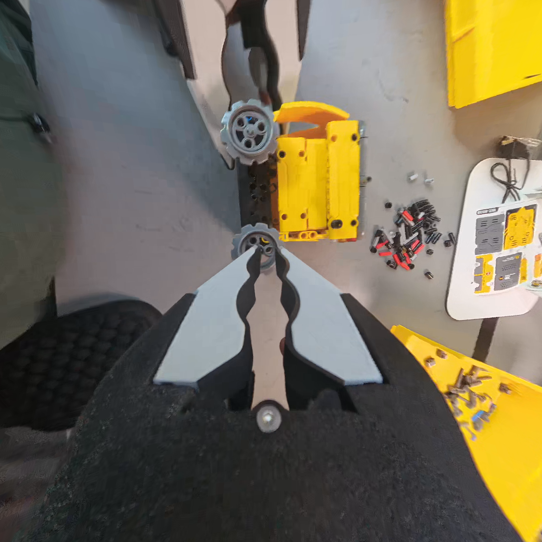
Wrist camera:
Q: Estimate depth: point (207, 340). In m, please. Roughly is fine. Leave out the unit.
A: 0.07
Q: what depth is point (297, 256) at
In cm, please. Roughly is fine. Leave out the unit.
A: 28
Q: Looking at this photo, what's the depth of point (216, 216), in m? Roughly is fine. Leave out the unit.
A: 0.26
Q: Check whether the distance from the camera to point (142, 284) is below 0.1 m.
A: no
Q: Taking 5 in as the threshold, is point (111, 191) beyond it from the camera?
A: yes
